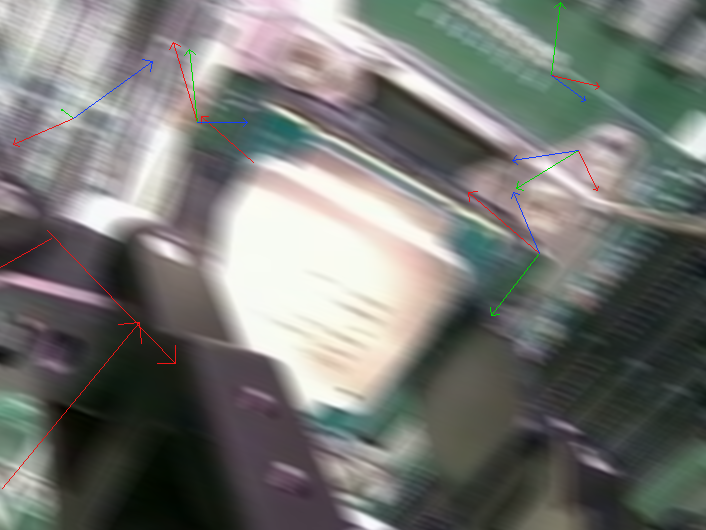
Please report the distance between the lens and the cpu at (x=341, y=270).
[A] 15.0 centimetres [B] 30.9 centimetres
A
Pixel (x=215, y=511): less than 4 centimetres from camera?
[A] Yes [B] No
B
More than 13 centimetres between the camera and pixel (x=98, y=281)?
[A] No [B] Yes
A
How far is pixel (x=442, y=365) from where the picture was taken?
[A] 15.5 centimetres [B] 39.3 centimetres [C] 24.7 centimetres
A
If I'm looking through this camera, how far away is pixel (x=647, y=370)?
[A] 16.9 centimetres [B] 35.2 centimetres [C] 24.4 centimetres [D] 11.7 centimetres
A
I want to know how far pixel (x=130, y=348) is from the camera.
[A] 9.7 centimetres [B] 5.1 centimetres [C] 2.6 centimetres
A
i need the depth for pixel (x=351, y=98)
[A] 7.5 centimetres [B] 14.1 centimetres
B
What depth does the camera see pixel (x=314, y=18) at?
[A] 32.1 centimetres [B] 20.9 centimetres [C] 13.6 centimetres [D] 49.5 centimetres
C
